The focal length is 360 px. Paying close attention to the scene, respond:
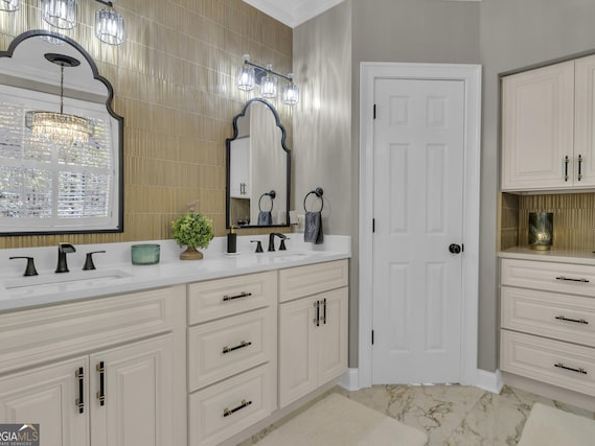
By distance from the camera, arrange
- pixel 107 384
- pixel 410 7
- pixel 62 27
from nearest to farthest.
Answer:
pixel 107 384 < pixel 62 27 < pixel 410 7

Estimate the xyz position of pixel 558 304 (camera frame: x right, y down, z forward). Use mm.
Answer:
(1660, 518, 2267)

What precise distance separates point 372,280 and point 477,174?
102 cm

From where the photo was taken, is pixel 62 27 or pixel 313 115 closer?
pixel 62 27

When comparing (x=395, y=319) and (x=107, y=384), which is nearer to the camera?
(x=107, y=384)

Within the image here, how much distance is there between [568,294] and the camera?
7.33ft

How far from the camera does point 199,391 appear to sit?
1693mm

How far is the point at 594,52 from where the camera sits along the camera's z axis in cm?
215

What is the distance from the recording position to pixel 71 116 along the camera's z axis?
1840 mm

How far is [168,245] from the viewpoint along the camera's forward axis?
2.19 meters

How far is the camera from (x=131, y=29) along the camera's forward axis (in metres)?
2.04

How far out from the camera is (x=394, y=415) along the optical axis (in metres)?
2.18

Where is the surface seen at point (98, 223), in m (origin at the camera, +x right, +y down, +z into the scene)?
(-1.04, 0.00, 1.93)

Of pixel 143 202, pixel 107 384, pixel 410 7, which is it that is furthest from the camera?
pixel 410 7

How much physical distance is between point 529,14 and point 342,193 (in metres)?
1.66

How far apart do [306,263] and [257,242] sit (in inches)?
22.7

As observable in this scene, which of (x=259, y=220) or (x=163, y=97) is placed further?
(x=259, y=220)

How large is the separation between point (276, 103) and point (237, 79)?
39 centimetres

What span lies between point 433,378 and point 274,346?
1280 millimetres

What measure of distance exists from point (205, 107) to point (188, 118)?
16 cm

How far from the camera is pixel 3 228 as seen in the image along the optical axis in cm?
166

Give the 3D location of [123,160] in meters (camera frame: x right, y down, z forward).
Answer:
(-0.94, -0.34, 2.01)

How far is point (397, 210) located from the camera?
2530 millimetres
